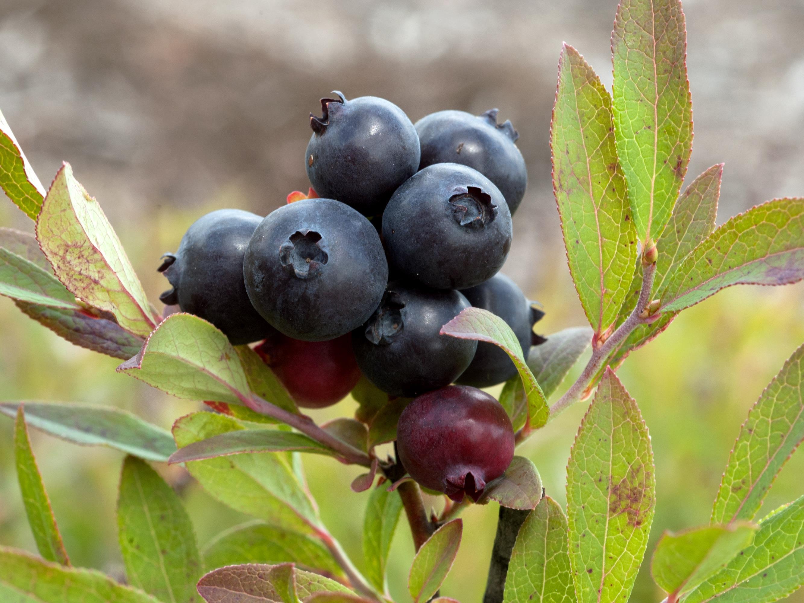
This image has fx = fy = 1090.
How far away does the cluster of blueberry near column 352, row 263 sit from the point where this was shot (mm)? 73
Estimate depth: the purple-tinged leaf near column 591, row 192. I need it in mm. 77
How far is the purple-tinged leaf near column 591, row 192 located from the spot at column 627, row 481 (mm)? 20
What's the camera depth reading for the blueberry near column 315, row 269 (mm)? 72
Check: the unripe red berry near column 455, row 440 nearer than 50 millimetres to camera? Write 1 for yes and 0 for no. 0
